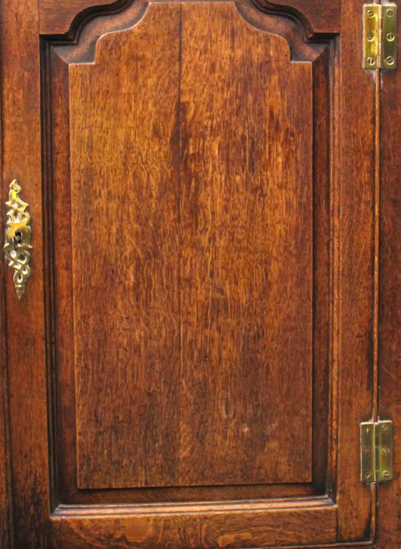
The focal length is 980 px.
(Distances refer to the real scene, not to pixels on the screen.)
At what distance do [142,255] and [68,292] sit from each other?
0.41 ft

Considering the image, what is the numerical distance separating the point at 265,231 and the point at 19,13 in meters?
0.47

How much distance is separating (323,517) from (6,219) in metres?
0.65

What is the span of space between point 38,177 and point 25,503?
1.60 feet

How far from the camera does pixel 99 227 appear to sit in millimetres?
1430

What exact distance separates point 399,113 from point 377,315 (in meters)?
0.30

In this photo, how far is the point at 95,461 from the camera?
4.90 ft

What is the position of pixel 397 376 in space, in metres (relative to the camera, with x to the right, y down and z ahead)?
(0.30, 0.15, 1.50)

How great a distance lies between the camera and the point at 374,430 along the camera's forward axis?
1.50 meters

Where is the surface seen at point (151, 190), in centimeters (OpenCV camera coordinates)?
(-7, -12, 142)

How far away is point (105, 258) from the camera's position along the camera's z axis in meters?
1.44

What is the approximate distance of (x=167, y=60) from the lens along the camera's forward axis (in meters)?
1.38

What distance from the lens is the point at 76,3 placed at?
136 centimetres

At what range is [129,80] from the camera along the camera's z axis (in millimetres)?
1390

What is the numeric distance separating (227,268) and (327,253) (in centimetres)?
15

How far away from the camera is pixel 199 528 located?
59.4 inches

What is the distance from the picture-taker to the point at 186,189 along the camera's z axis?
4.68 feet

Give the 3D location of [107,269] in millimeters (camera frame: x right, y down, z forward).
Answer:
(-137, -7, 1443)
